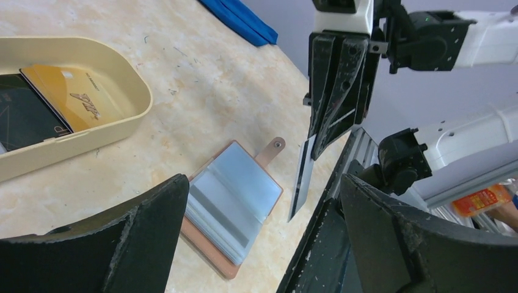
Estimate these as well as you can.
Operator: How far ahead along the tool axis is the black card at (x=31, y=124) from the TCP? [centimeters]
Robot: 6.7
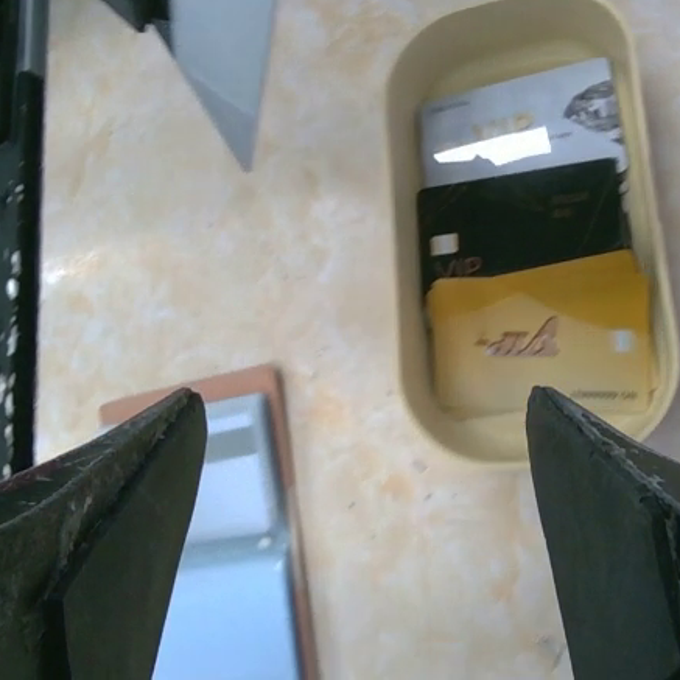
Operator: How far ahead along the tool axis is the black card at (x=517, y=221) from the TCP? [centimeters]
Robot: 13.1
